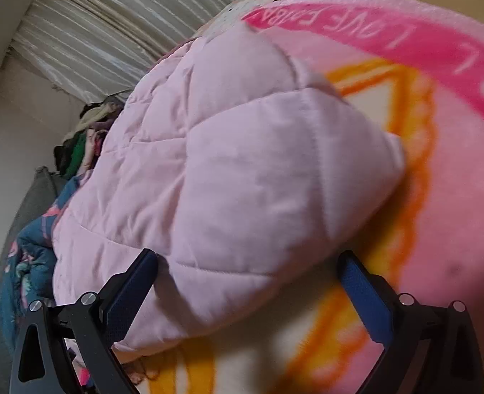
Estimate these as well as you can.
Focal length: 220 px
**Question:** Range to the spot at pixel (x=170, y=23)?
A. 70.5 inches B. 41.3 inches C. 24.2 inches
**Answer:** A

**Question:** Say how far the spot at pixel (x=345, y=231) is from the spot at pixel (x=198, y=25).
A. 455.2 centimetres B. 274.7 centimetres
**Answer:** B

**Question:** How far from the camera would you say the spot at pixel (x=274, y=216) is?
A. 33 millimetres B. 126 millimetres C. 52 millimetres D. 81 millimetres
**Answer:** D

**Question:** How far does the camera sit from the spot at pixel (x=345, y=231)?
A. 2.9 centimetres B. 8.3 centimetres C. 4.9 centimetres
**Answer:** B

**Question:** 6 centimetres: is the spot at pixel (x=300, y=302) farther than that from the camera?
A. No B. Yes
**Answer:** B

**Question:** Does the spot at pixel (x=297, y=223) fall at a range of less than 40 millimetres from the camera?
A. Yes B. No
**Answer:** B

